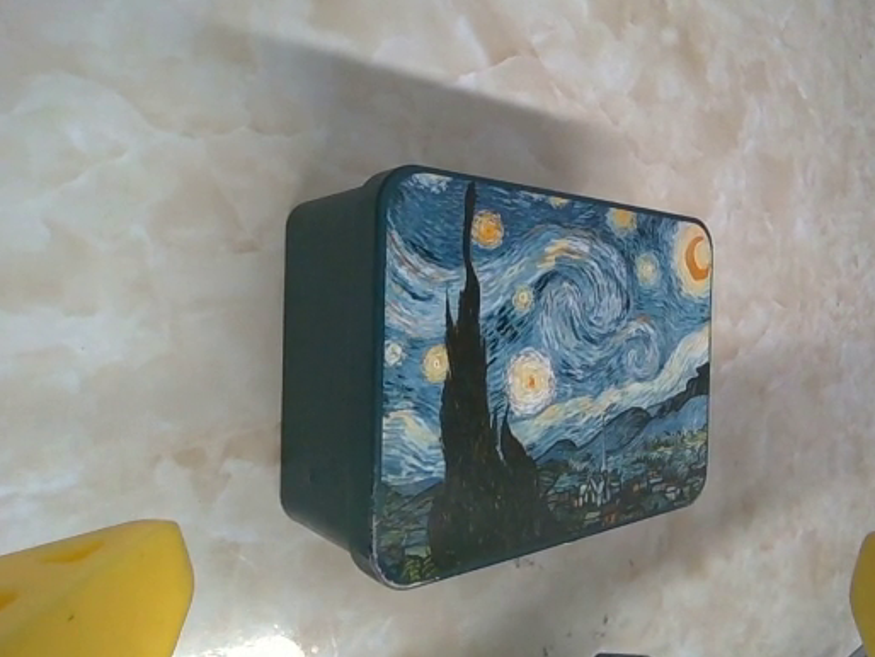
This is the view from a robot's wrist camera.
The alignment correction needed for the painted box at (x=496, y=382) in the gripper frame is 1 centimetre to the left and 5 centimetres down.
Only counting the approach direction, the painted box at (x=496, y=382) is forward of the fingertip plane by 12 centimetres.
